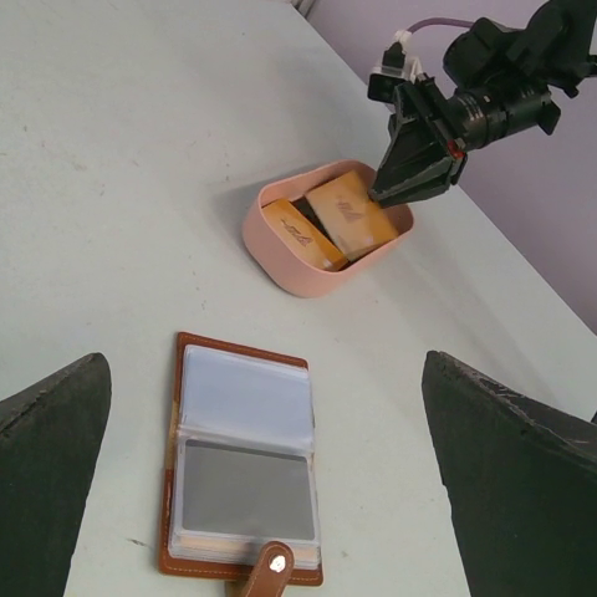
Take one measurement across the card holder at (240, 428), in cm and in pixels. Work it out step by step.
True span: about 9.8 cm
Edges: (165, 453), (312, 463)
Apparent span = sqrt((312 - 165)^2 + (463 - 453)^2) = 147 px
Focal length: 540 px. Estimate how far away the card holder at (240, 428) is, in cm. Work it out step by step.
Distance = focal length * true span / apparent span = 540 * 9.8 / 147 = 36.0 cm
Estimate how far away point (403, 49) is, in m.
0.549
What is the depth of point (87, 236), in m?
0.393
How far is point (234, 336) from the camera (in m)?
0.403
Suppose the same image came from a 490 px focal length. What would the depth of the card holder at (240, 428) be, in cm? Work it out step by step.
Distance = focal length * true span / apparent span = 490 * 9.8 / 147 = 32.7 cm
